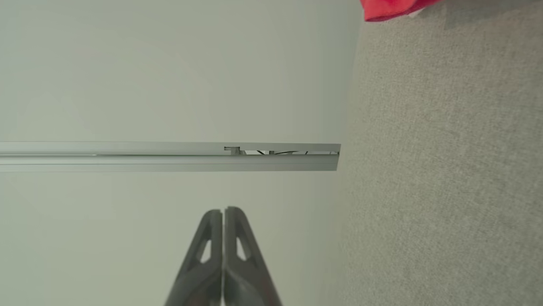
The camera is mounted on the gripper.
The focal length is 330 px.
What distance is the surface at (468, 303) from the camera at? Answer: The depth is 24.2 centimeters.
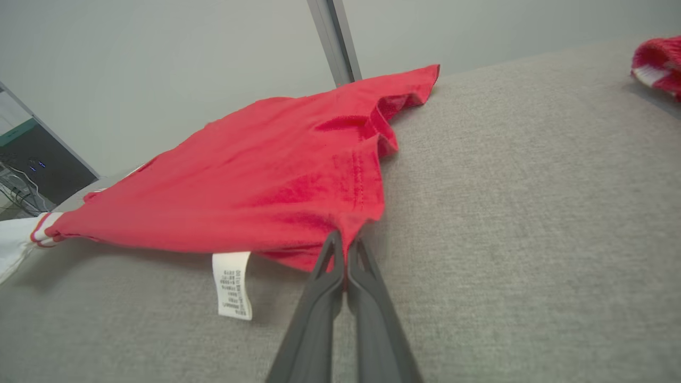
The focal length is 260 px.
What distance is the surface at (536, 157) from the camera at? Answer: The depth is 15.6 centimeters.
